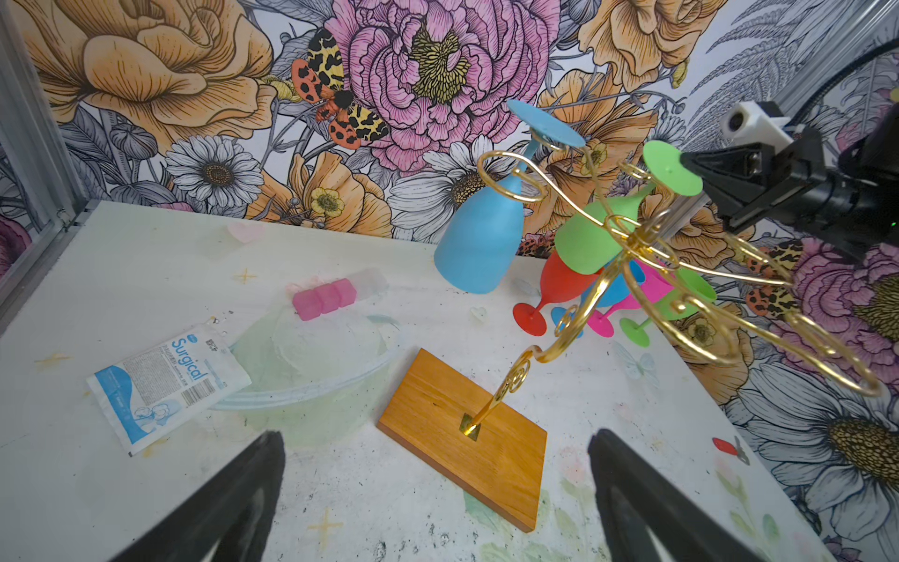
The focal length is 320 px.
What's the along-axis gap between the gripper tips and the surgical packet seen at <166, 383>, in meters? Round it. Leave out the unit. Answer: 0.19
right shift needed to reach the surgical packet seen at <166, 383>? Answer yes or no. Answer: No
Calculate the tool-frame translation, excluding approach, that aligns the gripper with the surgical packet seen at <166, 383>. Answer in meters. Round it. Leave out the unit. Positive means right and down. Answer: (-0.29, 0.16)
